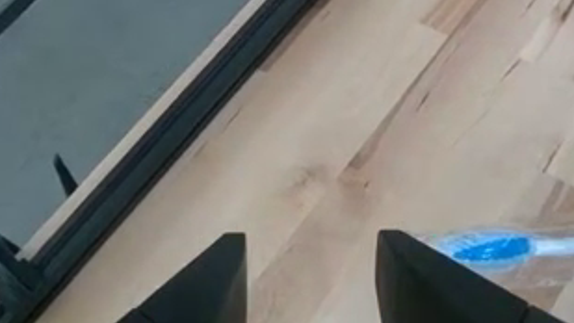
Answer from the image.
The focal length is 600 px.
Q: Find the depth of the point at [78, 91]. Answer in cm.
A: 164.2 centimeters.
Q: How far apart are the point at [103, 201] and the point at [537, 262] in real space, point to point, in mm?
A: It comes to 264 millimeters.
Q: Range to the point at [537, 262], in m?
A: I'd estimate 0.188 meters.
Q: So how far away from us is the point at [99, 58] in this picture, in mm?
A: 1686 millimeters, roughly.
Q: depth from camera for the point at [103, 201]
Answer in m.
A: Close to 0.370 meters.
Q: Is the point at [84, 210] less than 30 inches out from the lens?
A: Yes.
